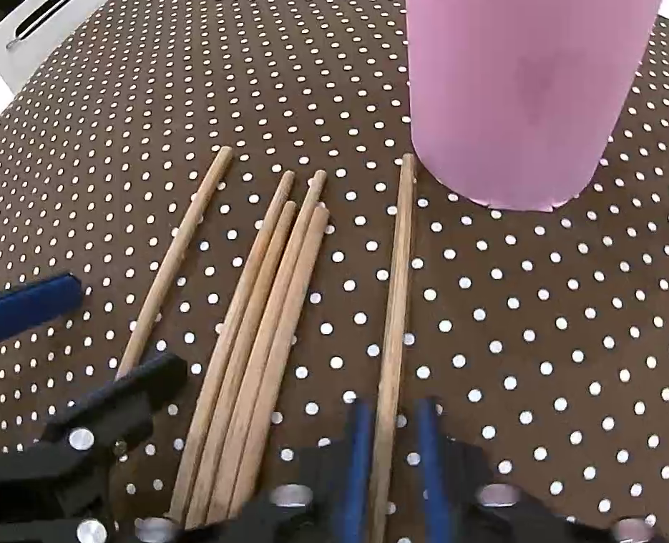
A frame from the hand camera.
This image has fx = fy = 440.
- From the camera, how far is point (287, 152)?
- 175 mm
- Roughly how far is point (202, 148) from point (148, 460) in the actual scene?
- 129 mm
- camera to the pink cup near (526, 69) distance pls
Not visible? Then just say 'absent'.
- 97 mm
